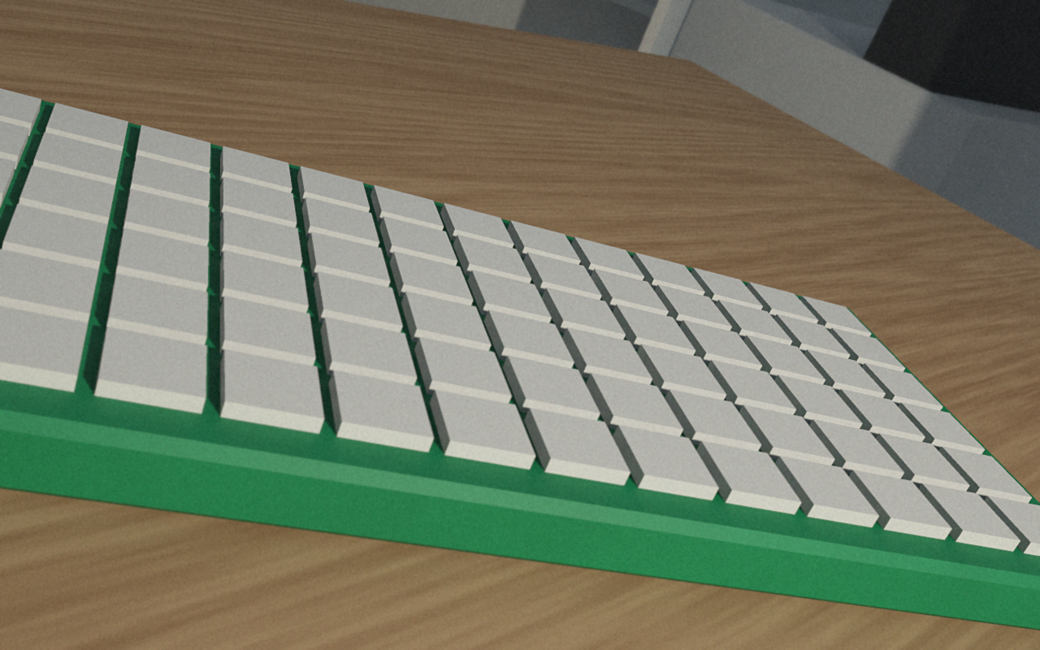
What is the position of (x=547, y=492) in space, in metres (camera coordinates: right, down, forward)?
(0.005, 0.029, 0.191)

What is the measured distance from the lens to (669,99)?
610mm

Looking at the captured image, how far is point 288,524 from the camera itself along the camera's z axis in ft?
0.582

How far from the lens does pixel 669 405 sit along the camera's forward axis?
23.7 cm

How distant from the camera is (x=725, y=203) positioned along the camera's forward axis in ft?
1.508

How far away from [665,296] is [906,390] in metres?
0.068

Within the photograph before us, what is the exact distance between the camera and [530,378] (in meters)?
0.219

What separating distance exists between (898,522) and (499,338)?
89 mm

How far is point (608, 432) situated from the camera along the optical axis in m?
0.211

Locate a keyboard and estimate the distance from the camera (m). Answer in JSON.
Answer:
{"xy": [466, 384], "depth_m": 0.208}

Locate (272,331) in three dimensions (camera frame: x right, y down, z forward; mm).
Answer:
(-44, 1, 199)

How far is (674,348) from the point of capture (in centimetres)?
26.1

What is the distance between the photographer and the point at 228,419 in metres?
0.176

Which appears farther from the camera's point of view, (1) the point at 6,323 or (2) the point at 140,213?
(2) the point at 140,213

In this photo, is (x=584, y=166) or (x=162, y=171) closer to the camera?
(x=162, y=171)

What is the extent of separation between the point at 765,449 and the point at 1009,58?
6.027 ft

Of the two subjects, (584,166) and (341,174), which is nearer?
(341,174)

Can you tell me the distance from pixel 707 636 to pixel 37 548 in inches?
4.36
